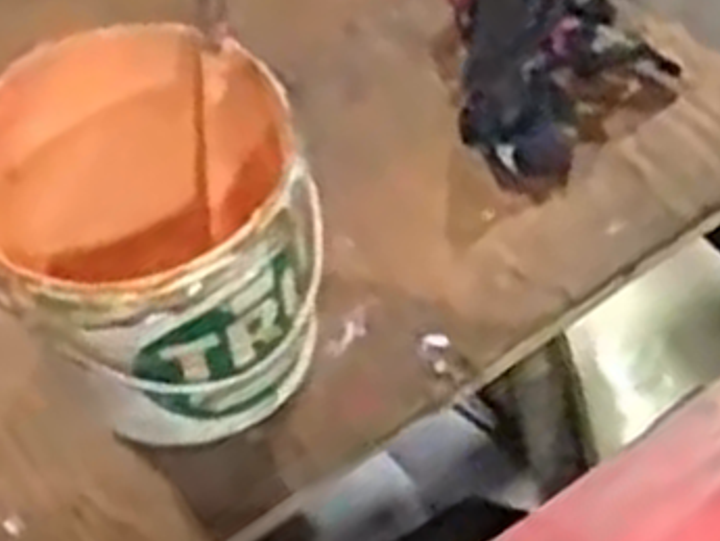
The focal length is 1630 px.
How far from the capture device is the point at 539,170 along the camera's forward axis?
2.413 feet

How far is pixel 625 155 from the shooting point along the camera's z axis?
0.760 metres

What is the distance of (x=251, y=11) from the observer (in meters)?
0.832

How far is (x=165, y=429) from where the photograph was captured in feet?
2.259

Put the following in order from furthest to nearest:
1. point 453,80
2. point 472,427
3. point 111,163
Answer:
1. point 472,427
2. point 453,80
3. point 111,163

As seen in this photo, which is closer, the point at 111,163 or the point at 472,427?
the point at 111,163

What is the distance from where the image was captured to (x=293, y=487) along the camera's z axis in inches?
26.90

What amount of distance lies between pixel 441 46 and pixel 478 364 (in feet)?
0.582

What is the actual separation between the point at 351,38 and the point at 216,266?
10.14 inches

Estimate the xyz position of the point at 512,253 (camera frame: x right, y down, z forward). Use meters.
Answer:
(0.068, -0.007, 0.720)

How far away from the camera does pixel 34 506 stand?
2.213 ft

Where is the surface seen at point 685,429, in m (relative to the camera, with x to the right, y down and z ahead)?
(0.126, 0.061, 0.621)

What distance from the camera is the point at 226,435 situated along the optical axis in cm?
69.2

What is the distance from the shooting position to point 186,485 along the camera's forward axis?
26.99 inches

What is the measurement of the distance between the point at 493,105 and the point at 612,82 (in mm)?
59

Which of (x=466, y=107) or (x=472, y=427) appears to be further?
(x=472, y=427)

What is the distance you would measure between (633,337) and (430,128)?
570 millimetres

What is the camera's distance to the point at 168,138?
0.701 meters

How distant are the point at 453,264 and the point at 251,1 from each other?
197 millimetres

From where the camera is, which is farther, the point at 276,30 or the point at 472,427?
the point at 472,427

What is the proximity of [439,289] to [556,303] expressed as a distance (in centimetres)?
5.1

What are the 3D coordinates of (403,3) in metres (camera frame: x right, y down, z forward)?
(0.023, -0.132, 0.818)

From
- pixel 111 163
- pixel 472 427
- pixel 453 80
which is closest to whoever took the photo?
pixel 111 163
